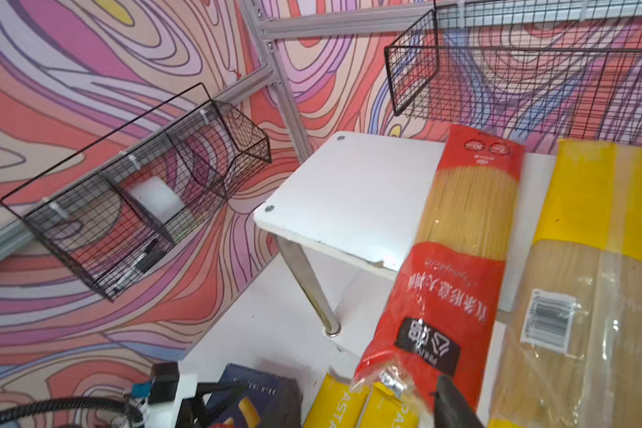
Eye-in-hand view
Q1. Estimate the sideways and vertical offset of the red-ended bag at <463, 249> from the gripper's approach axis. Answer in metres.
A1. Right by 0.082 metres, down by 0.041 metres.

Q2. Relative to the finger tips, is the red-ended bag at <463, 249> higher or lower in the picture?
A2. Higher.

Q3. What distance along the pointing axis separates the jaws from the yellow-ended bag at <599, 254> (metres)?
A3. 0.113 metres.

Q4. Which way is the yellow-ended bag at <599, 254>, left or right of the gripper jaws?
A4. Right.

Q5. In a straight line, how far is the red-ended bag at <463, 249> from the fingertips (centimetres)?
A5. 16.8 centimetres.

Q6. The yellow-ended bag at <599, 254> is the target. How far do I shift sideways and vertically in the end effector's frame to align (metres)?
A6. Right by 0.165 metres, down by 0.027 metres.

